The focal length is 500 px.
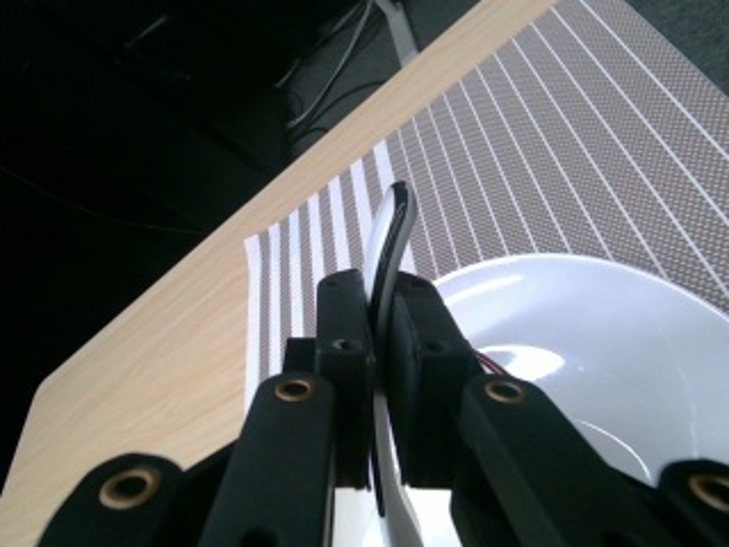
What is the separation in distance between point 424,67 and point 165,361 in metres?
0.333

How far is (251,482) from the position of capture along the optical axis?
0.172 feet

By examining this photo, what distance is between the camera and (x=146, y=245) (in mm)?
1503

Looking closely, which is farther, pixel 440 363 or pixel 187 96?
pixel 187 96

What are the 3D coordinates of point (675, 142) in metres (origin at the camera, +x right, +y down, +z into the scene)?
(0.128, -0.054, 0.216)

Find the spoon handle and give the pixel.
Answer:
[392, 233]

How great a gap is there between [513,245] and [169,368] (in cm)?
32.1

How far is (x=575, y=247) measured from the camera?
0.225m

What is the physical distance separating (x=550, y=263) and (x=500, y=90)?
0.137 metres

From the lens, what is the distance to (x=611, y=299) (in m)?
0.192

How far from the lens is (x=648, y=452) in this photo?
0.567 ft

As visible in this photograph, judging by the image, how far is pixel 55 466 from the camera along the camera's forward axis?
0.512 meters

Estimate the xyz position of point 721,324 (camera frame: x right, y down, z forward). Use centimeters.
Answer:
(11.1, 1.6, 16.4)

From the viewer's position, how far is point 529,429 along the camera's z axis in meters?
0.063

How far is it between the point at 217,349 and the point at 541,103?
0.285m

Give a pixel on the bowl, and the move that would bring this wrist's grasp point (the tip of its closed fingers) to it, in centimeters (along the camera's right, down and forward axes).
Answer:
(625, 331), offset (9.5, 1.5, 7.5)

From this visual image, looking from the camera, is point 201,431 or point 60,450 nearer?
point 201,431

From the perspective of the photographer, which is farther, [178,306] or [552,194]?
[178,306]

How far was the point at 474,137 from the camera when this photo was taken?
297mm
